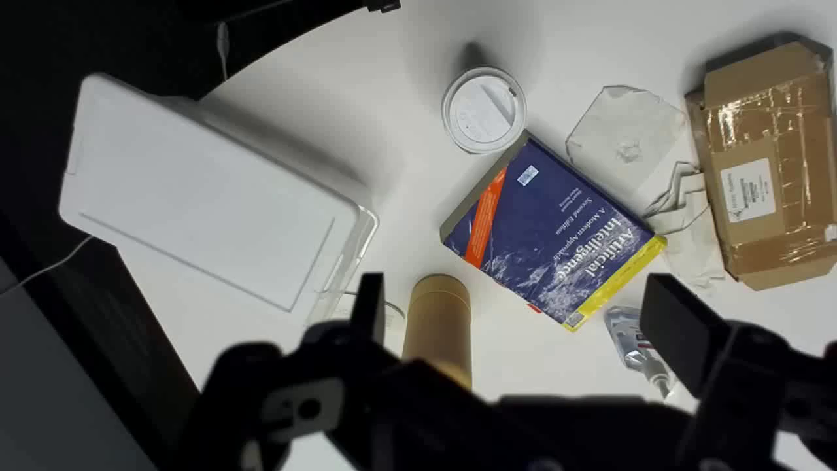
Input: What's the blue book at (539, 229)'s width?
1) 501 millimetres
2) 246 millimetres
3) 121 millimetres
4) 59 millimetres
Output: 2
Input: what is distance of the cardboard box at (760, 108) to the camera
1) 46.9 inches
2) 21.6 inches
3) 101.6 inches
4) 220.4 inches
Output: 2
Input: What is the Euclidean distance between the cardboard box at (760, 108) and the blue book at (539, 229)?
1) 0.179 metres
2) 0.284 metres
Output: 2
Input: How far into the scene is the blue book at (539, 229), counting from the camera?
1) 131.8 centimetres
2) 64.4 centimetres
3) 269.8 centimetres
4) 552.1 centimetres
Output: 2
